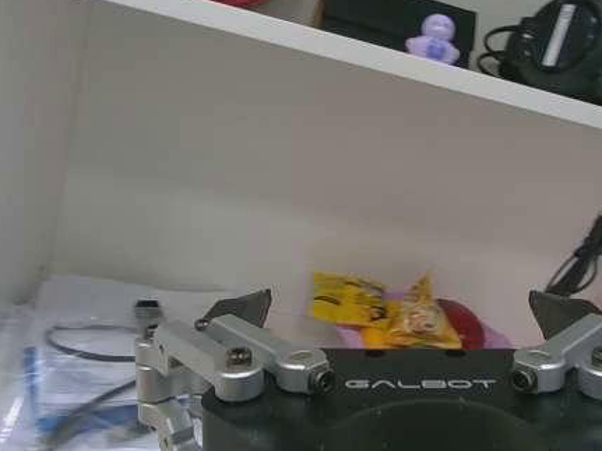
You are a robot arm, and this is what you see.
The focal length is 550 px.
**Question:** From this photo, how wide is the yellow packet seen at (345, 300)? Tell me briefly.
**Answer:** The width across the yellow packet seen at (345, 300) works out to 8.2 cm.

**Question:** What distance is the yellow packet seen at (345, 300) from the camera at? Tell me briefly.
**Answer:** In this image, the depth of the yellow packet seen at (345, 300) is roughly 61.8 cm.

